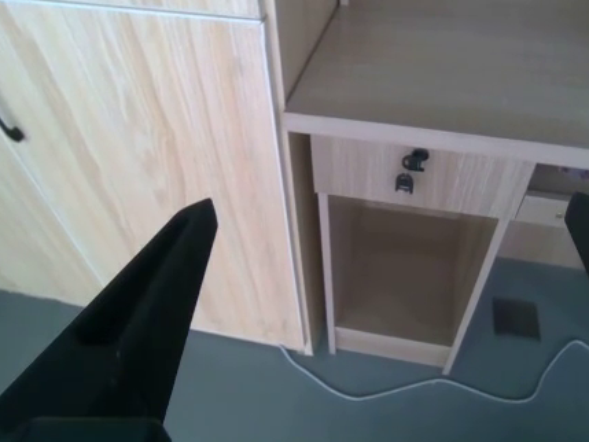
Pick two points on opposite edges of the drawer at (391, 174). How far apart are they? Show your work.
Physical span ~ 28.3 cm
Opposite edges: (313, 164), (524, 191)
Span in the image = sqrt((524 - 313)**2 + (191 - 164)**2) = 213 px
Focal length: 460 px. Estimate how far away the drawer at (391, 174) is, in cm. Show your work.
Depth = focal length * physical span / span in the image = 460 * 28.3 / 213 = 61.1 cm
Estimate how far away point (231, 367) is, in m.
1.038
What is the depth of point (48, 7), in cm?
51.4
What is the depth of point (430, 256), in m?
1.100
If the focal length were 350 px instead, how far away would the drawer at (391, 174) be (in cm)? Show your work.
Depth = focal length * physical span / span in the image = 350 * 28.3 / 213 = 46.5 cm
